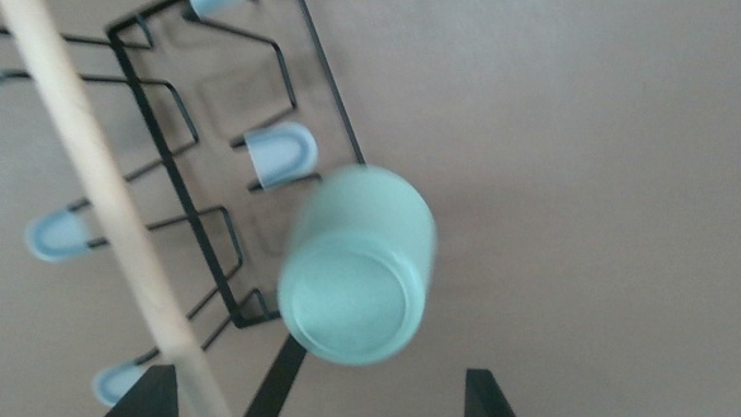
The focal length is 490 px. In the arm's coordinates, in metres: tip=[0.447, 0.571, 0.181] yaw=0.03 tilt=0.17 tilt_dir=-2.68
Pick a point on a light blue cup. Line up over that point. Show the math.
Light blue cup: pixel (356, 271)
Spot straight below the gripper: (335, 353)
Error right in the image ≈ 0.009 m
Error up in the image ≈ 0.032 m
Image right, in the arm's axes = (cos(yaw), sin(yaw)) = (cos(0.03), sin(0.03)) = (1.000, 0.030)
Image up, in the arm's axes = (-sin(yaw), cos(yaw)) = (-0.030, 1.000)
Move = error right × image right + error up × image up = 0.009 × (1.000, 0.030) + 0.032 × (-0.030, 1.000) = (0.008, 0.032) m
New position = tip + move = (0.447, 0.571) + (0.008, 0.032) = (0.455, 0.603) m
Length of the move = √(0.008² + 0.032²) = 0.033 m
Lined up to begin with (within 0.02 m)? 0.033 ≥ 0.02, so no
